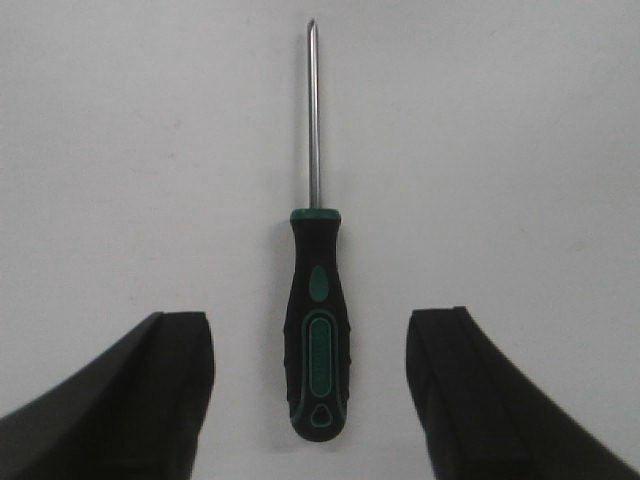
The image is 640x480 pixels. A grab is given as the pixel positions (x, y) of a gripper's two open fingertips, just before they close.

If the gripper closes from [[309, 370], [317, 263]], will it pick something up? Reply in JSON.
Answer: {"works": false, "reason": "too_narrow"}

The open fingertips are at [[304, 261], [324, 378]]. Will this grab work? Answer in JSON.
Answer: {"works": false, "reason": "too_narrow"}

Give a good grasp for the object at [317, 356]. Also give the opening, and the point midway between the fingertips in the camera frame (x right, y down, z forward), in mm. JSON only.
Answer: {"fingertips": [[259, 317], [365, 314]], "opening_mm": 55, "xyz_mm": [3, 51, 255]}

